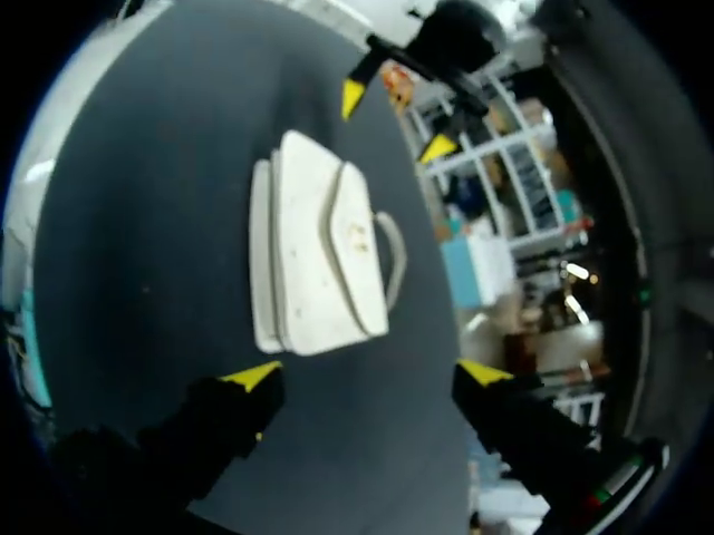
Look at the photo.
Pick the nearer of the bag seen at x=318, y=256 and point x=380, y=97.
bag seen at x=318, y=256
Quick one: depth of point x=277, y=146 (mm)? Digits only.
246
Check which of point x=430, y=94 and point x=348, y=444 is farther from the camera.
point x=430, y=94
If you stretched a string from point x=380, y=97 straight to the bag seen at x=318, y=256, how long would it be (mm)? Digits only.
602
